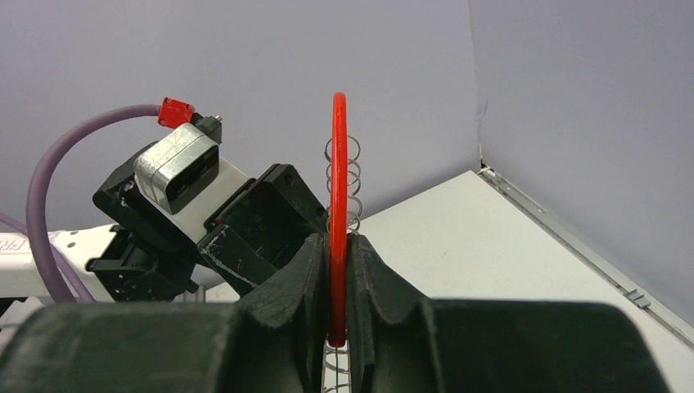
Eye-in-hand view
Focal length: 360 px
Which is closer to where the photo was taken from, the point at (658, 33) or the point at (485, 64)?
A. the point at (658, 33)
B. the point at (485, 64)
A.
Which is closer to where the photo was taken from, the point at (447, 173) or the point at (198, 106)?
A. the point at (447, 173)
B. the point at (198, 106)
B.
How far does the point at (17, 157) sit from the point at (658, 33)?
A. 1.755 m
B. 0.909 m
B.
I'd like the distance from the camera to the point at (105, 106).
A. 0.572 m
B. 0.276 m
A.
